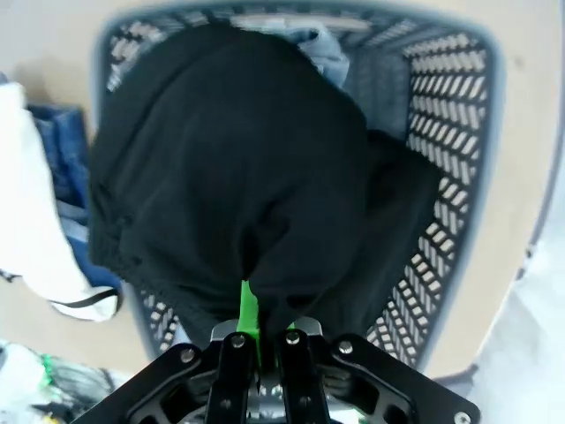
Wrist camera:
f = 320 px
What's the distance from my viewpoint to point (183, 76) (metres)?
0.109
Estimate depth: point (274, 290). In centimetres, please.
11.8
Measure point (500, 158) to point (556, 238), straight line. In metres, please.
1.372
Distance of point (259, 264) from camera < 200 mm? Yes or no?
Yes.
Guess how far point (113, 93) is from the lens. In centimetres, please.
11.7
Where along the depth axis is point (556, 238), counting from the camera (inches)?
43.7
